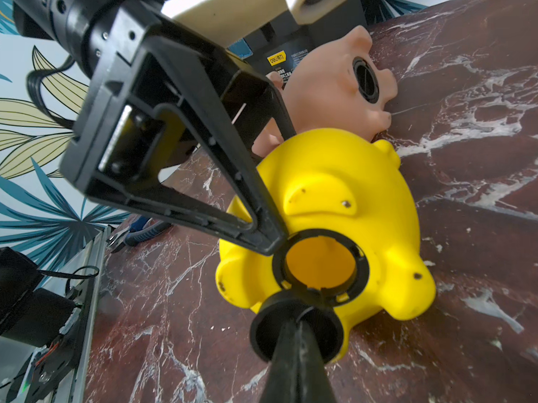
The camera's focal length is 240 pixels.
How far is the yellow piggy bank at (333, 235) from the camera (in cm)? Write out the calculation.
True size ≈ 7.2 cm
Edge pixels: (276, 204), (435, 291)
Size in the image = √((435 - 276)² + (291 - 204)²) = 181 px
Depth = focal length · true size / size in the image = 240 · 7.2 / 181 = 9.5 cm
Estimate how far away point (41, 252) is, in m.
0.59
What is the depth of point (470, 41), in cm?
29.0
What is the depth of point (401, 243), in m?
0.10
